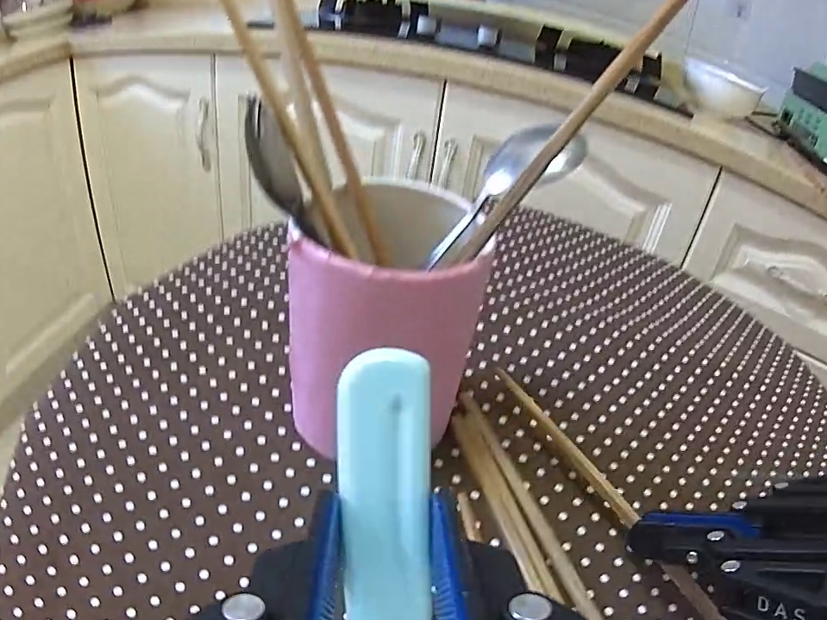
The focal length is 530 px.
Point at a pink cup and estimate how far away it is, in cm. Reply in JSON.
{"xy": [349, 308], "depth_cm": 18.3}
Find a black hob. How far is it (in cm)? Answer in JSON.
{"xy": [383, 16], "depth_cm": 79.0}
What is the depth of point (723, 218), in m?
0.61
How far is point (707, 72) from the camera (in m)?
0.62
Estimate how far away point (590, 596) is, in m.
0.20
